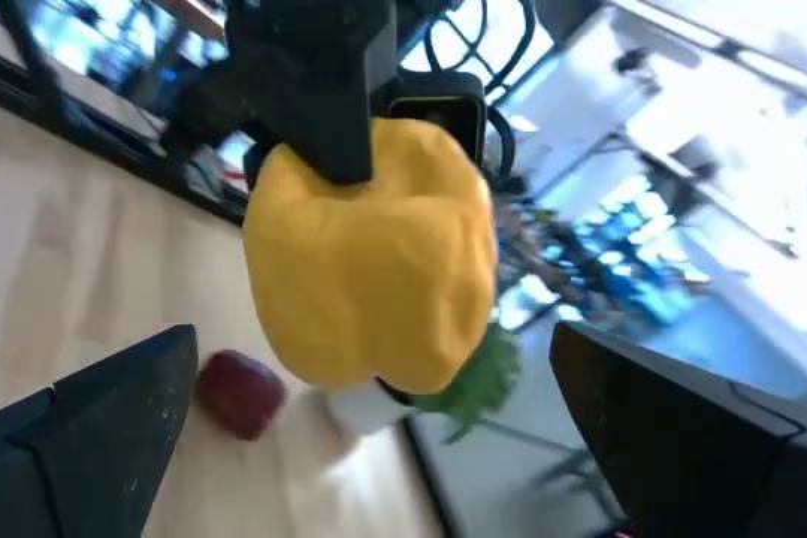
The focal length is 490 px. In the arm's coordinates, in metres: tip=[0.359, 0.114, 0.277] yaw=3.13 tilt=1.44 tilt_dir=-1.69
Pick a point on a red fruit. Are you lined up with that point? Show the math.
Red fruit: pixel (239, 389)
Going straight down, the gripper lands: below the image
Gap right in the image: about 0.069 m
Gap up in the image: about 0.230 m
Image right, in the arm's axes = (cos(yaw), sin(yaw)) = (cos(3.13), sin(3.13)) = (-1.000, 0.012)
Image up, in the arm's axes = (-sin(yaw), cos(yaw)) = (-0.012, -1.000)
Move = gap right * image right + gap up * image up = 0.069 * (-1.000, 0.012) + 0.230 * (-0.012, -1.000) = (-0.072, -0.229) m
New position = tip + move = (0.359, 0.114) + (-0.072, -0.229) = (0.287, -0.115) m
Length of the move = sqrt((-0.072)^2 + (-0.229)^2) = 0.240 m
Lined up (within 0.02 m)? 0.240 >= 0.02, so no
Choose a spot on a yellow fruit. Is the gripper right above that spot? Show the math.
Yellow fruit: pixel (371, 253)
Going straight down, the gripper lands: below the image
Gap right in the image: about -0.008 m
Gap up in the image: about 0.026 m
Image right, in the arm's axes = (cos(yaw), sin(yaw)) = (cos(3.13), sin(3.13)) = (-1.000, 0.012)
Image up, in the arm's axes = (-sin(yaw), cos(yaw)) = (-0.012, -1.000)
Move = gap right * image right + gap up * image up = -0.008 * (-1.000, 0.012) + 0.026 * (-0.012, -1.000) = (0.008, -0.026) m
New position = tip + move = (0.359, 0.114) + (0.008, -0.026) = (0.367, 0.088) m
Length of the move = sqrt(0.008^2 + (-0.026)^2) = 0.027 m
Lined up (within 0.02 m)? 0.027 >= 0.02, so no
